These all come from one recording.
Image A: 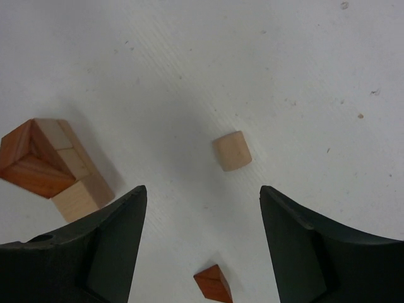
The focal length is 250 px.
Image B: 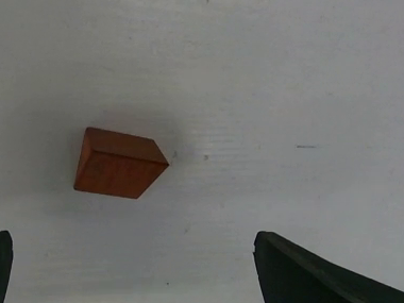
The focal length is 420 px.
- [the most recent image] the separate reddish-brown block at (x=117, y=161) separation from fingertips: 2.7 centimetres
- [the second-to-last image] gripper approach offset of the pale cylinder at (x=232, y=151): 7.1 centimetres
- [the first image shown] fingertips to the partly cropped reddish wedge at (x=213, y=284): 14.6 centimetres
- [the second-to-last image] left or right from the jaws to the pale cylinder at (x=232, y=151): right
